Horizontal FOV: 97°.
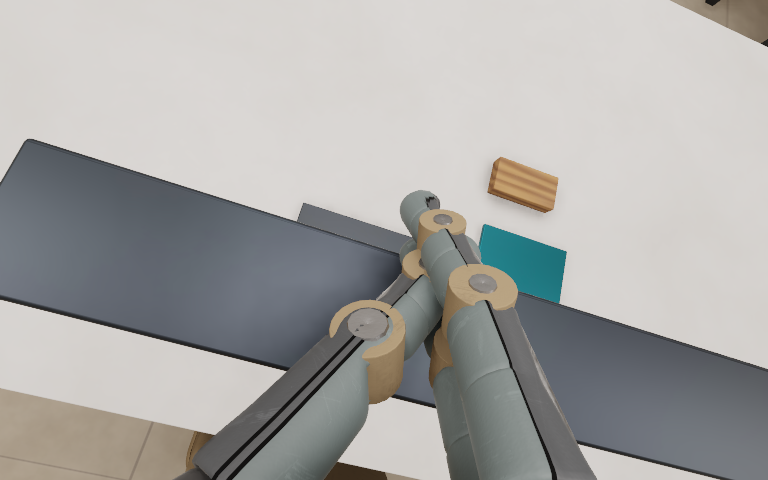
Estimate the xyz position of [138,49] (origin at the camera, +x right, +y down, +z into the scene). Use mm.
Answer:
(-422, -328, 591)

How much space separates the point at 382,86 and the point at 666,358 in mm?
644

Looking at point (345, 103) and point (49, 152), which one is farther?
point (345, 103)

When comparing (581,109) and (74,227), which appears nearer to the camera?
(74,227)

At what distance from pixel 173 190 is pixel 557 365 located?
0.160 meters

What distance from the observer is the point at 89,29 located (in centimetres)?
58.1

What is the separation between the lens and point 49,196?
11.3 cm

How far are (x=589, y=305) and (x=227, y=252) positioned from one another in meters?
0.731

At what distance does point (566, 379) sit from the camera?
5.42 inches

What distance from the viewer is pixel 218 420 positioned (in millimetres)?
513

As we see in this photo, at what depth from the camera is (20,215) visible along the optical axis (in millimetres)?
110

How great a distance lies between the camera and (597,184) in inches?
28.89

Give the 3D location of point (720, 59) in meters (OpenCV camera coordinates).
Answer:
(0.867, -0.465, 0.885)

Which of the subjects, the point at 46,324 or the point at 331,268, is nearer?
the point at 331,268

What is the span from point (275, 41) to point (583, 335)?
27.97 inches

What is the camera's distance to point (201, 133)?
0.586 metres

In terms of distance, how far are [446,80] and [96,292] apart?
722 mm

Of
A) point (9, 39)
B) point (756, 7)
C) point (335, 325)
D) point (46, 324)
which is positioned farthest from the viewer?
point (756, 7)

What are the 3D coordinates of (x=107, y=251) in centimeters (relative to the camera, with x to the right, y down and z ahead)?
(-9.1, 0.4, 11.3)

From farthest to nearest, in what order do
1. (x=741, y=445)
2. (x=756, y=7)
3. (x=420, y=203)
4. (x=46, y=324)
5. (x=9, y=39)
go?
(x=756, y=7), (x=9, y=39), (x=46, y=324), (x=741, y=445), (x=420, y=203)

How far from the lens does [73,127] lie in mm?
548

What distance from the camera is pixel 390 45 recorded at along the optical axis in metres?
0.694

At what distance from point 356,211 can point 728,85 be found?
1.019 meters
